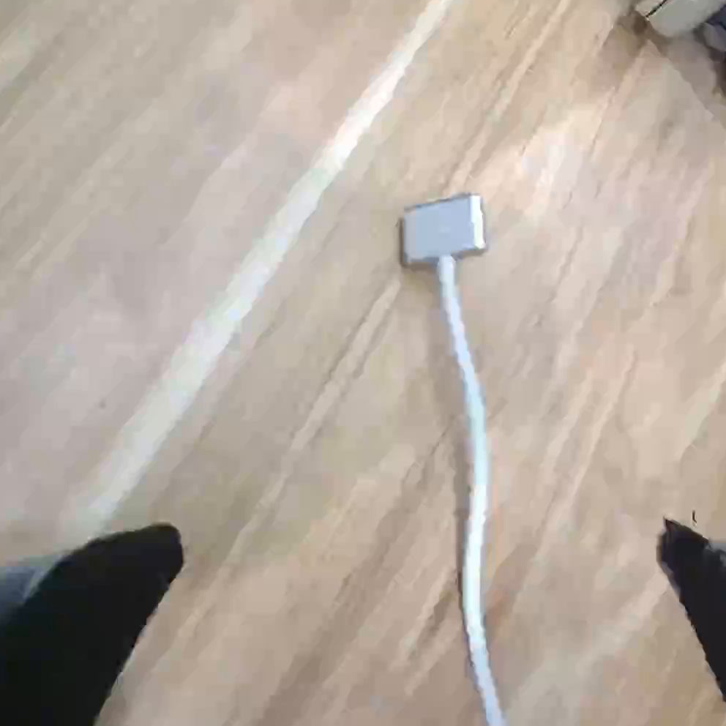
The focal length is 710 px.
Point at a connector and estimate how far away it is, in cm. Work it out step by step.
Location: (450, 227)
Edge pixels: (401, 240), (483, 220)
Size in the image = √((483 - 401)² + (240 - 220)²) = 84 px
Real size ≈ 1.9 cm
Depth = focal length × real size / size in the image = 710 × 1.9 / 84 = 16.1 cm
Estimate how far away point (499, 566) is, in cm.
15.9
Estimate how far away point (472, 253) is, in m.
0.154
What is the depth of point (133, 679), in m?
0.127
